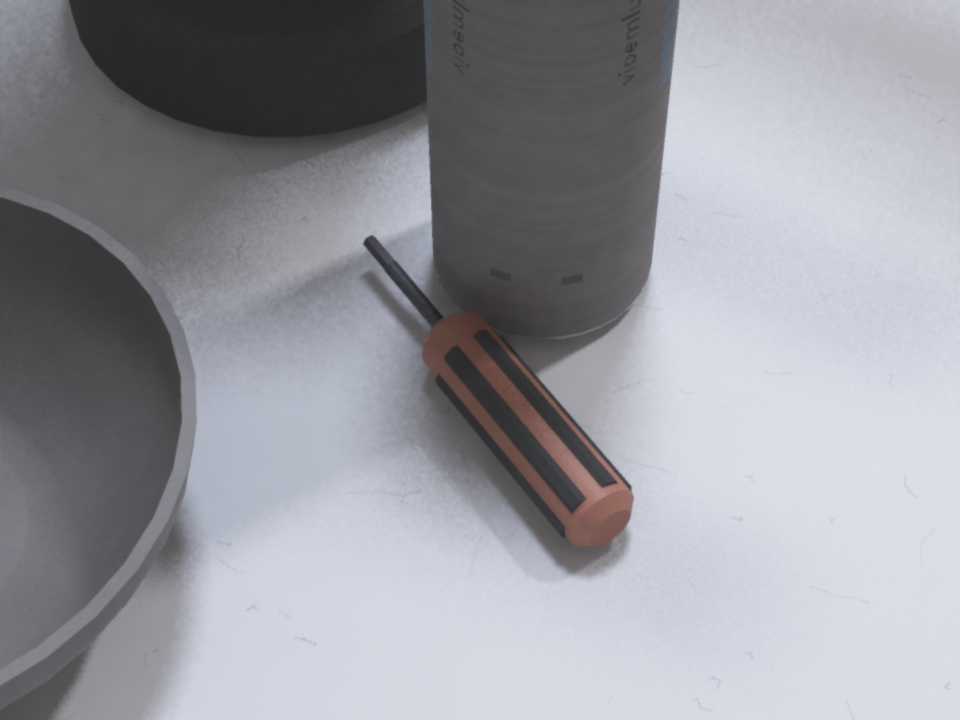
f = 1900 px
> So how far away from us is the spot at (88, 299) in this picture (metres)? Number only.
0.422
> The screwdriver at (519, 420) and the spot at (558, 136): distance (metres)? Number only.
0.065
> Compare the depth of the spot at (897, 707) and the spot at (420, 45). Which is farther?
spot at (420, 45)
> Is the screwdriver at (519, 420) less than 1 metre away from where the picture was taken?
Yes.
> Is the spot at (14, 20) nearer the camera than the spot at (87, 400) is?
No.
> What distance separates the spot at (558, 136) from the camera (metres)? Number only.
0.390
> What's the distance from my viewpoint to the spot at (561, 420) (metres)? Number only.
0.414
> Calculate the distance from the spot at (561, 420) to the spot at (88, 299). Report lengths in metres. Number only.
0.109
